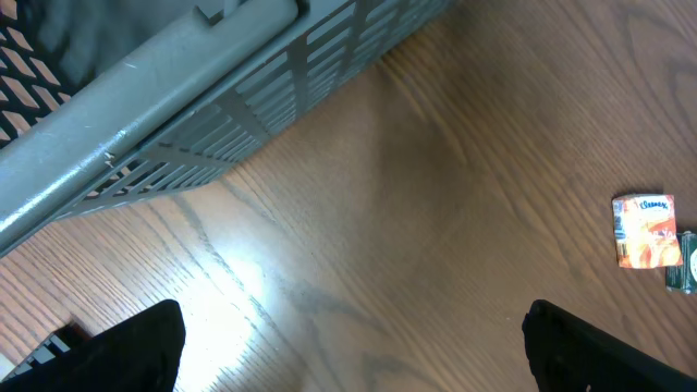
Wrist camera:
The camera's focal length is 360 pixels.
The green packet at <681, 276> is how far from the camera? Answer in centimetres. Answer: Roughly 37.0 centimetres.
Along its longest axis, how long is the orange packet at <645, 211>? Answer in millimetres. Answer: Approximately 73 millimetres.
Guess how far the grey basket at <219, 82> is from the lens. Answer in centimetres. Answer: Its depth is about 12.4 centimetres.
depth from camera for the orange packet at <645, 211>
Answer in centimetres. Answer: 35.5 centimetres or so.
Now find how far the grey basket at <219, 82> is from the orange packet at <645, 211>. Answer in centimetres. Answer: They're about 41.9 centimetres apart.
